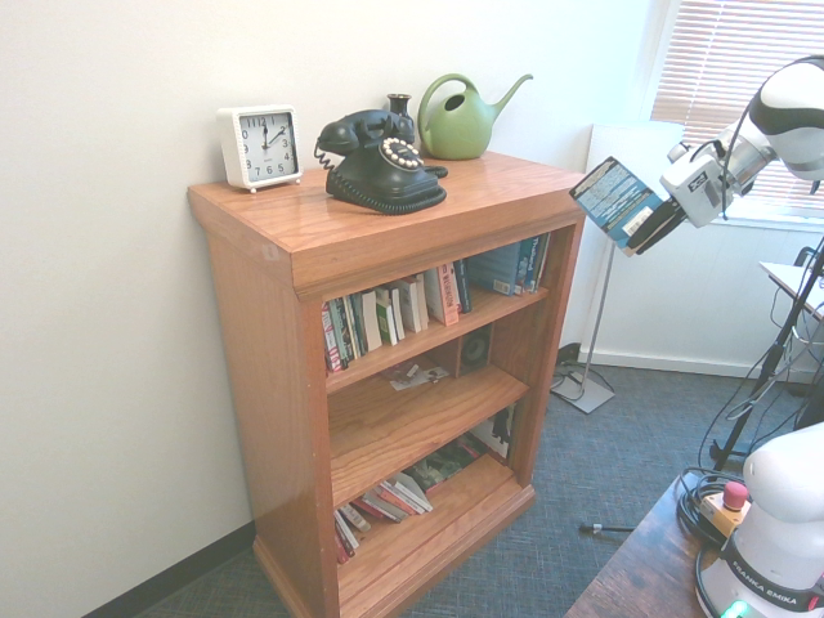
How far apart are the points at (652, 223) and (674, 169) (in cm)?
10.6
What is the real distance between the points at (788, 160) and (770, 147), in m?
0.055
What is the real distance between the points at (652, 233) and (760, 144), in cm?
19.4
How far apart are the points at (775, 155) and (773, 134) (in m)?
0.113
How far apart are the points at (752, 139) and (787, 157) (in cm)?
7.0
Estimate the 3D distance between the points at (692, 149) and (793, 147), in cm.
12.7
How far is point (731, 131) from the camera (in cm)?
80.0
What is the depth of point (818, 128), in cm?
64.8
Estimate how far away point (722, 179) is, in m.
0.816
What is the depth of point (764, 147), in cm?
78.0
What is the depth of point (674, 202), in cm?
84.2
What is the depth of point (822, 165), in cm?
71.5
